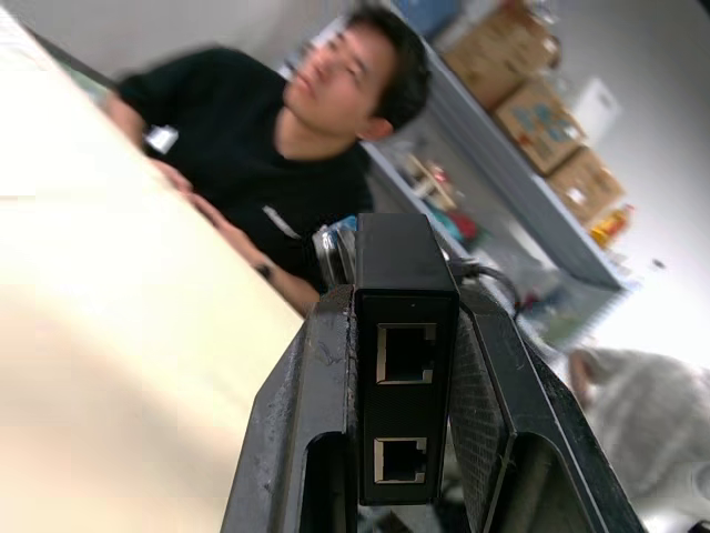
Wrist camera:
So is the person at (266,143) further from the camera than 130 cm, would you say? Nope
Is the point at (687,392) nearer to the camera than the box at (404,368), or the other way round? The box at (404,368)
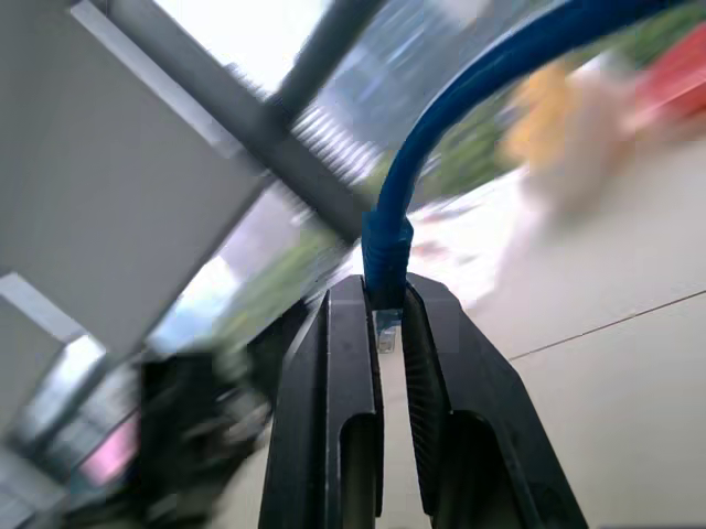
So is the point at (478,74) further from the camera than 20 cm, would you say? Nope
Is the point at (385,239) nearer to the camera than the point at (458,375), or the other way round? The point at (458,375)
